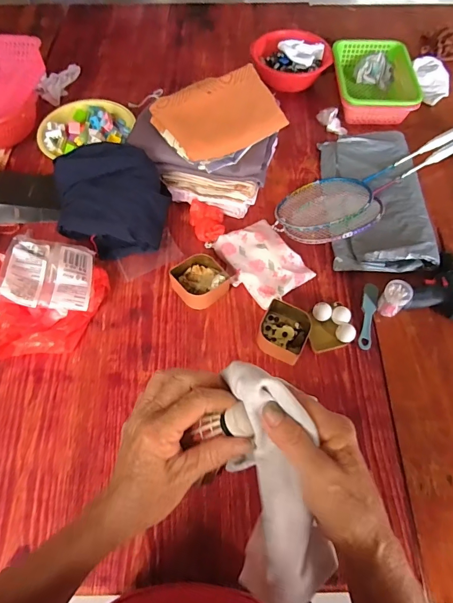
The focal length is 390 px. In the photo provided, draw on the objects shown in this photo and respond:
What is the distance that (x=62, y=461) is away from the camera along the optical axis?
0.710 m

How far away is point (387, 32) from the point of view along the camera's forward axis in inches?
53.32

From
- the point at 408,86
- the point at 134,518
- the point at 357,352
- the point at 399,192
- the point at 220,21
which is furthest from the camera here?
the point at 220,21

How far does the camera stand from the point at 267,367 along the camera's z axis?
0.809m

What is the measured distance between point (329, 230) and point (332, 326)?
0.222 meters

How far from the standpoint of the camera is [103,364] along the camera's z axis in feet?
2.597

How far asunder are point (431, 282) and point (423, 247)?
81 millimetres

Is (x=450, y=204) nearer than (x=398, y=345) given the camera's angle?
No

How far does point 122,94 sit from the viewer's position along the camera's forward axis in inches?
47.12

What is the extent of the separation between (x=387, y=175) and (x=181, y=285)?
595 mm

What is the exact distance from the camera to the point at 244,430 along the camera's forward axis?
0.282m

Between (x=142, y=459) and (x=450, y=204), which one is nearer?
(x=142, y=459)

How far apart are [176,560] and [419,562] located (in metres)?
0.405

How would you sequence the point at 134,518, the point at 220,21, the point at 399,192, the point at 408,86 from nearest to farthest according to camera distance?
1. the point at 134,518
2. the point at 399,192
3. the point at 408,86
4. the point at 220,21

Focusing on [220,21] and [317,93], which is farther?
[220,21]

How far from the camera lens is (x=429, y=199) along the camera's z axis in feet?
3.406

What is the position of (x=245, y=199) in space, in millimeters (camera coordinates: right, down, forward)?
(47, -245, 928)

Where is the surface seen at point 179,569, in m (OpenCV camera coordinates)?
(-0.078, 0.445, 0.644)

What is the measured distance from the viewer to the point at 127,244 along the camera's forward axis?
0.895 metres

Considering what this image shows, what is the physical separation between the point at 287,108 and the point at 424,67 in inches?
17.10

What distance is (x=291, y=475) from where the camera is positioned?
27.4cm

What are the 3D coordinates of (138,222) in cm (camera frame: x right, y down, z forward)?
(-19.3, -17.4, 84.8)

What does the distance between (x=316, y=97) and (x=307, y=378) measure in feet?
2.922
